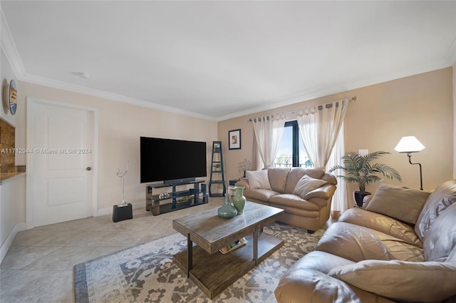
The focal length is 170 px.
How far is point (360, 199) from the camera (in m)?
2.75
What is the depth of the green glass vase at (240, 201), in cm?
209.6
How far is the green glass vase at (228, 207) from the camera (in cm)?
197.1
